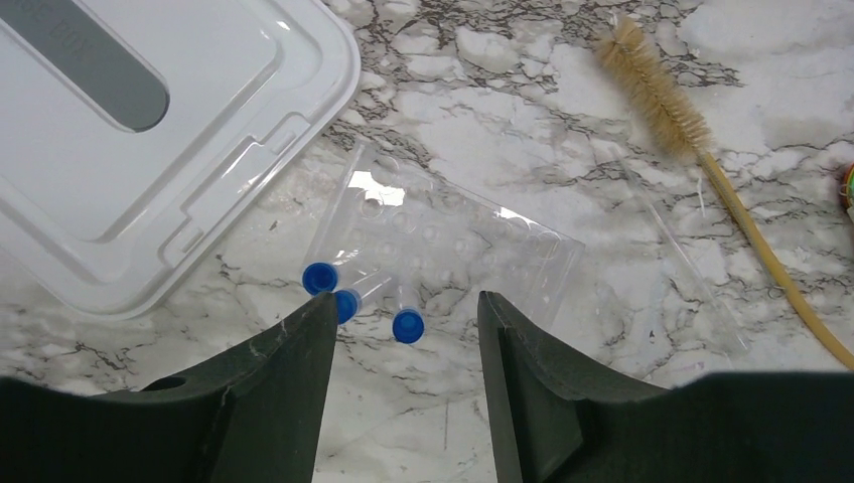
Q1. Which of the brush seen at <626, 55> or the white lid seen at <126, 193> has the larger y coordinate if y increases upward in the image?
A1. The brush.

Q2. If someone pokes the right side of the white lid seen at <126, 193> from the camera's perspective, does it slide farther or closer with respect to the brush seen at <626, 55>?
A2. Farther.

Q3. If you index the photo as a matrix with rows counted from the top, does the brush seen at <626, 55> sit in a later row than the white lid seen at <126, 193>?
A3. No.

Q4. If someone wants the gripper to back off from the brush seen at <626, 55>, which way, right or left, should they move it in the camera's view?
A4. Left.

